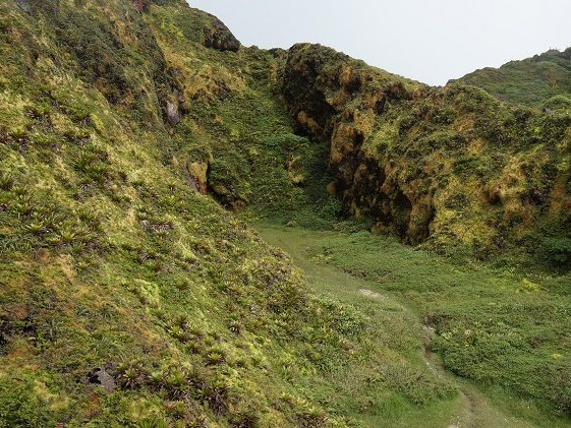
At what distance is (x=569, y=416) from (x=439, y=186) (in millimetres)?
24136

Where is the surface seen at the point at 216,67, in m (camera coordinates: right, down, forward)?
(-10.35, -22.15, 64.96)

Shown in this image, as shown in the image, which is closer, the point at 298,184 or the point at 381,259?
the point at 381,259

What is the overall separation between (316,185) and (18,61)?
35801 millimetres

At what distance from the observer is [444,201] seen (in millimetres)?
35634

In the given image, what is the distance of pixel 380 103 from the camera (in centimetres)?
5041

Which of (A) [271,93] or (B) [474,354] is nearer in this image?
(B) [474,354]

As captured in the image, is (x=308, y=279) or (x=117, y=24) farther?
(x=117, y=24)

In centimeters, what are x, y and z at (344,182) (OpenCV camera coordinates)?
(710, -378, 5036)

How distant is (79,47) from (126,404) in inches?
1212

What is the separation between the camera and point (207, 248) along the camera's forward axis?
66.0ft

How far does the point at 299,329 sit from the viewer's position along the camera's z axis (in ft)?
60.4

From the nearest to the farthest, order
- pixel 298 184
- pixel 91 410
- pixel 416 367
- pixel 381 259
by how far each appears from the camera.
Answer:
pixel 91 410, pixel 416 367, pixel 381 259, pixel 298 184

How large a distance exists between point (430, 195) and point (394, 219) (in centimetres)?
467

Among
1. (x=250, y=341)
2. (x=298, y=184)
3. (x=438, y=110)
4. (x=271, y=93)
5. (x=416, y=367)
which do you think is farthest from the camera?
(x=271, y=93)

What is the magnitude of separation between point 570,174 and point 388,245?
15.3 meters

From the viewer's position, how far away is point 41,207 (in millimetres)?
14107

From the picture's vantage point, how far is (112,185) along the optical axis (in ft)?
62.1

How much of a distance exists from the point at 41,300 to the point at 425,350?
16.9 metres

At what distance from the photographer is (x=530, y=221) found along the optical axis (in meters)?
31.1

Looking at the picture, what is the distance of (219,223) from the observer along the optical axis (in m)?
23.5

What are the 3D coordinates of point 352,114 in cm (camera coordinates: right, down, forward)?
(818, -1209, 5100)

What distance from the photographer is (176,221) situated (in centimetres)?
2045
